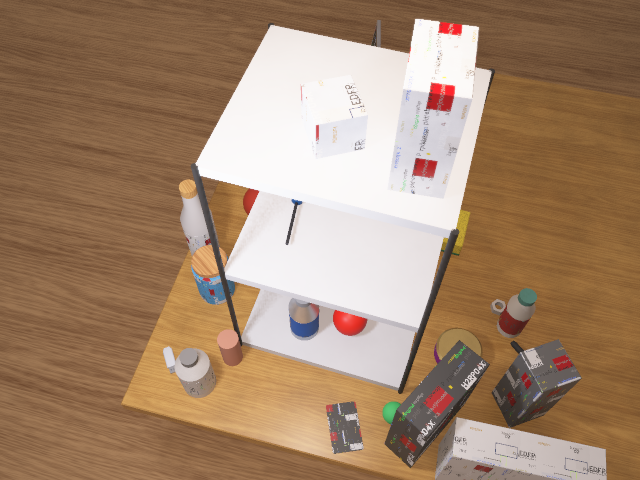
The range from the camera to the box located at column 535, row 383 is 93.8 cm.
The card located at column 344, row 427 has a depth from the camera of 108.1 cm.
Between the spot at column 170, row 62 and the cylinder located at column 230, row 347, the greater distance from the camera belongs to the spot at column 170, row 62.
